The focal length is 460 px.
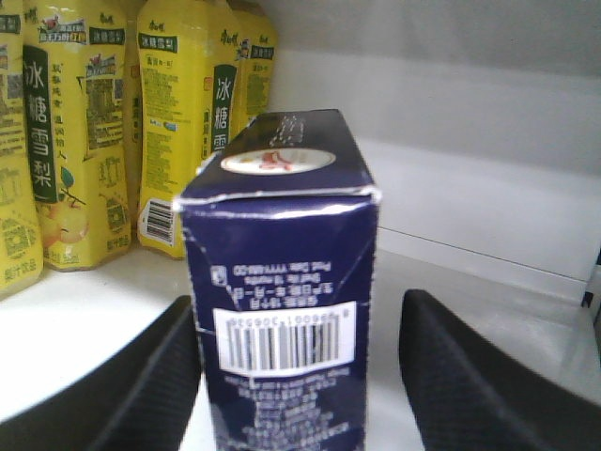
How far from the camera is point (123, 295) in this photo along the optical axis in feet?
0.926

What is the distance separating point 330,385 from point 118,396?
0.051 metres

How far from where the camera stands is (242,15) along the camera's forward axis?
0.337m

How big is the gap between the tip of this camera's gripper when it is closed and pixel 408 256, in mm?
285

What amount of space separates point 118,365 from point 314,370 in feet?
0.140

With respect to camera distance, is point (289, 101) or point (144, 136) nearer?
point (144, 136)

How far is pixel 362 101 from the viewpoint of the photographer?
0.384 meters

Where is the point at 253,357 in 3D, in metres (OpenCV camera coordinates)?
(-0.011, 0.032, 0.103)

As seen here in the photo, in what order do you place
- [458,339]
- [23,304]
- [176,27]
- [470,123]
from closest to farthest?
[458,339], [23,304], [176,27], [470,123]

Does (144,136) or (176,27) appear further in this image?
(144,136)

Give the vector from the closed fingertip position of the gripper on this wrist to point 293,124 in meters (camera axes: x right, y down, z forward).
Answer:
(-0.003, -0.066, 0.069)

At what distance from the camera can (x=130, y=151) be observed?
0.324 meters

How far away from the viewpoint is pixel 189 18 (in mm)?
286

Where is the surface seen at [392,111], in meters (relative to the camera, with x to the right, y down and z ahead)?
(0.074, -0.082, 0.374)

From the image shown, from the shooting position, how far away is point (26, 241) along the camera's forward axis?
0.887 feet

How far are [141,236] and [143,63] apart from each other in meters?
0.121

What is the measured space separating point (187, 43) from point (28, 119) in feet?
0.334

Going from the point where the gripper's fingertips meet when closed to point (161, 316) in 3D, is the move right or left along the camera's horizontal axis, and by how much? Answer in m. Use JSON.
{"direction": "left", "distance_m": 0.030}

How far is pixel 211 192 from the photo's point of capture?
10.0 cm

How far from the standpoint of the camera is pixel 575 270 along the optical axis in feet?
1.101

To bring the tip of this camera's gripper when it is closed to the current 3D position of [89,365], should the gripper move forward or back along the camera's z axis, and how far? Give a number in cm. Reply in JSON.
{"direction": "forward", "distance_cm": 10.2}

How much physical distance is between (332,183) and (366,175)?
0.011 m

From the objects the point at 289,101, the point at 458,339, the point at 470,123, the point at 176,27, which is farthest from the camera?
the point at 289,101

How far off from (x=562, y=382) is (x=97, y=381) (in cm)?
25.0

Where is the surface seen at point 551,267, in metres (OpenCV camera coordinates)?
(0.184, 0.040, 0.343)

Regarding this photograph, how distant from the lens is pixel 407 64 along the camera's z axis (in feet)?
1.187
